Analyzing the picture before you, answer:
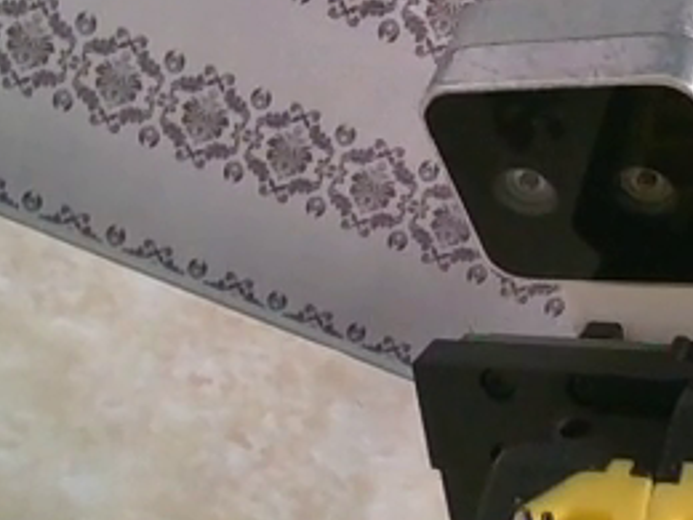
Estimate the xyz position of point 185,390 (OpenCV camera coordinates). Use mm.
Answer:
(-83, 69, 581)

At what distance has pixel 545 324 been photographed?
0.73 m

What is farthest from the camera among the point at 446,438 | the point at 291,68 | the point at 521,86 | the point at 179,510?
the point at 291,68

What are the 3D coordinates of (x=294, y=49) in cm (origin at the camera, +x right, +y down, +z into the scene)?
(-3.2, -13.5, 68.2)

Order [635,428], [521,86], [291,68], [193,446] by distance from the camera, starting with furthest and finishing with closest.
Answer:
[291,68] → [193,446] → [635,428] → [521,86]

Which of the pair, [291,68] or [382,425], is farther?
[291,68]

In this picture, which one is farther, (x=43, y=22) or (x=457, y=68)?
(x=43, y=22)

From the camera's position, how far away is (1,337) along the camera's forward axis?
0.57 meters

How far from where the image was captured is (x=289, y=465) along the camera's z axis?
55.6 centimetres

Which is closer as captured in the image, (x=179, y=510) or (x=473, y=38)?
(x=473, y=38)

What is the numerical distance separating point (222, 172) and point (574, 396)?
569mm

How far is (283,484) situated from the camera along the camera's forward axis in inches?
21.34

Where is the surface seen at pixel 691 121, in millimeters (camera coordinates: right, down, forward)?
(45, -18, 131)

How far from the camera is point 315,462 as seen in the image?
565 millimetres

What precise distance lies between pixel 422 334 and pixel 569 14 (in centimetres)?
61.6

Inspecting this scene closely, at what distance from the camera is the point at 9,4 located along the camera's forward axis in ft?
2.31

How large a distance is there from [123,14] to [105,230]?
0.15 meters

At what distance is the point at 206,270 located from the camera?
0.76 m

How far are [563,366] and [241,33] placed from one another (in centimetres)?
54.1

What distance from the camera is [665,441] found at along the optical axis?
6.27 inches

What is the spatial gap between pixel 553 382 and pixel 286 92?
1.764ft

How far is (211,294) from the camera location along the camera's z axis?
75.6 centimetres

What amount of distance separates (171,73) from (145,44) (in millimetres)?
24
